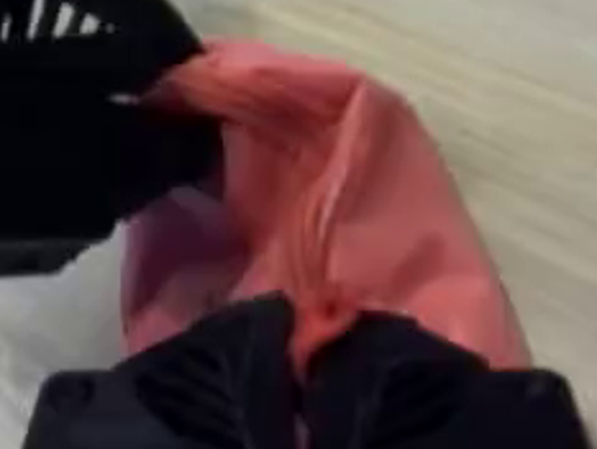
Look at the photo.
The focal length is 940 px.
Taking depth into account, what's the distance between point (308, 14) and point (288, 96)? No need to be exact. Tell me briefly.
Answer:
Around 0.12 m.
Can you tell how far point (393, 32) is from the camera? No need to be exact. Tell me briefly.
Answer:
Around 0.33 m.
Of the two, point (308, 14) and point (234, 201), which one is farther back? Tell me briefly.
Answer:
Looks like point (308, 14).
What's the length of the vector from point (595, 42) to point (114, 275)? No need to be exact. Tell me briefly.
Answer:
About 0.18 m apart.
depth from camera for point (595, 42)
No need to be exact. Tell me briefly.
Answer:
Looks like 0.31 m.
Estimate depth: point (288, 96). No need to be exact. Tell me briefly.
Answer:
The camera is 0.23 m from point (288, 96).
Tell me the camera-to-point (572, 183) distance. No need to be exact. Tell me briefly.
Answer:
It's 0.30 m away.
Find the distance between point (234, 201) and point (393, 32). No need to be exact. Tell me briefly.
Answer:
Looks like 0.12 m.
